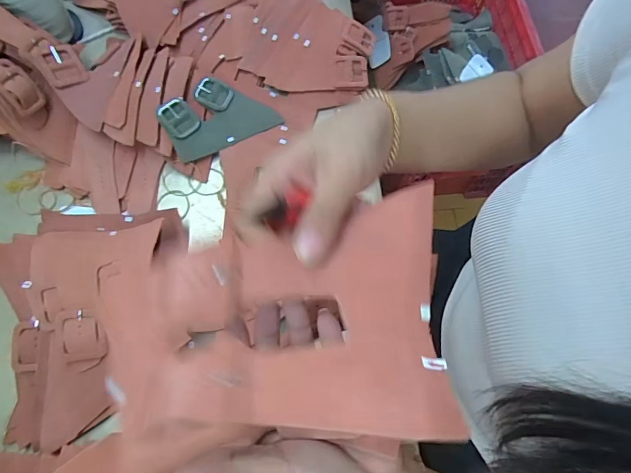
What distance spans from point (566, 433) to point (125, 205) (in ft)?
1.656

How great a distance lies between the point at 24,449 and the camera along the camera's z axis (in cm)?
41.7

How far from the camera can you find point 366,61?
56.7cm

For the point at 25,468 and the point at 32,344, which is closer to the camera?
the point at 25,468

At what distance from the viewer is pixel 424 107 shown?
30.2 centimetres

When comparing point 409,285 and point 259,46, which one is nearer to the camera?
point 409,285

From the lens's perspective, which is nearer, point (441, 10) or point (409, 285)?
point (409, 285)

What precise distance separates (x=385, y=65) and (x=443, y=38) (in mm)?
126

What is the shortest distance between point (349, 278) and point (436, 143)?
6.12 inches

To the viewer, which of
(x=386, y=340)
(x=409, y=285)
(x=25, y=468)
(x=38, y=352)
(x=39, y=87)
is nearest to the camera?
(x=386, y=340)

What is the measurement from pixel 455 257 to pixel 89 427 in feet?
1.494

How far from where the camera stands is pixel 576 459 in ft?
0.622

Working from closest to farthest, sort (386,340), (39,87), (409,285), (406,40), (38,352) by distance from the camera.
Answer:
(386,340)
(409,285)
(38,352)
(39,87)
(406,40)

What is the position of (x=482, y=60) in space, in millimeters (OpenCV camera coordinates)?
(343, -361, 812)

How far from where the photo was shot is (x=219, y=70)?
560 mm

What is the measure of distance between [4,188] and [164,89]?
24.7cm

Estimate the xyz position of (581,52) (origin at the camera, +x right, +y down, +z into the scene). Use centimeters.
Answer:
(17.9, -12.4, 26.6)

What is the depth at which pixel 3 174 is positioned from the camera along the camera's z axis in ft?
1.725

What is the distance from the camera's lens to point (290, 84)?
22.04 inches

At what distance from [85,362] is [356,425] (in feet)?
1.223

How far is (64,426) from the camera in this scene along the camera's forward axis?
0.412 metres

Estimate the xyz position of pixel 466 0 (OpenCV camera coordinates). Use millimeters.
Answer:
(406, -635, 1063)

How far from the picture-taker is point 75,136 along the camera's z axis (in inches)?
20.94
